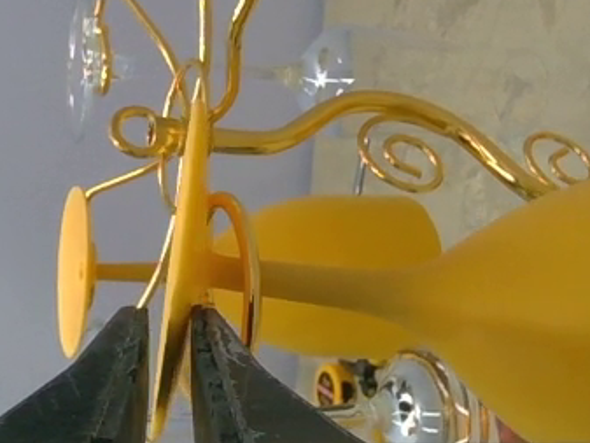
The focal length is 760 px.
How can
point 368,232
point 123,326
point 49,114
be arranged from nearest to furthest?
point 123,326 < point 368,232 < point 49,114

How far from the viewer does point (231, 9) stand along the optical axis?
0.887 meters

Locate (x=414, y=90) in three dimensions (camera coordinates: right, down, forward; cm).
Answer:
(10.8, -12.4, 73.5)

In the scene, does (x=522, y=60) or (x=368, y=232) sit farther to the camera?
(x=522, y=60)

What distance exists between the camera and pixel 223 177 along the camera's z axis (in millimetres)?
900

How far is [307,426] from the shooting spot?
0.086 metres

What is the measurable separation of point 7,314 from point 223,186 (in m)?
0.288

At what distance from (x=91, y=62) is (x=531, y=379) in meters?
0.249

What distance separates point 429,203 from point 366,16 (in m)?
0.239

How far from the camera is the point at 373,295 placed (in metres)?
0.181

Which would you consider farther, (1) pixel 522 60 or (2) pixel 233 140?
(1) pixel 522 60

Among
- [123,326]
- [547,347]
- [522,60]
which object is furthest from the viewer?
[522,60]

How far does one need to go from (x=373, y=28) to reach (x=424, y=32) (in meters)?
0.095

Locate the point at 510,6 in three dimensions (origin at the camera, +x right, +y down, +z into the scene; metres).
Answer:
(0.164, -0.168, 0.615)

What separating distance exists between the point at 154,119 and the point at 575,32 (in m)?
0.384

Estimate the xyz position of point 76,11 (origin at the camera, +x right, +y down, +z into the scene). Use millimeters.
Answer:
(-246, -236, 818)

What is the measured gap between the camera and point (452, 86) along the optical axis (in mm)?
681

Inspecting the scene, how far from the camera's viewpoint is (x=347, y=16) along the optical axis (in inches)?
34.03

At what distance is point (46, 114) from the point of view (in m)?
0.814

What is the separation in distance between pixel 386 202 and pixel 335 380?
468 millimetres

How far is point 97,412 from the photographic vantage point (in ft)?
0.283

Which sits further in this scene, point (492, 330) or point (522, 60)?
point (522, 60)

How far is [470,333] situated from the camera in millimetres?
175
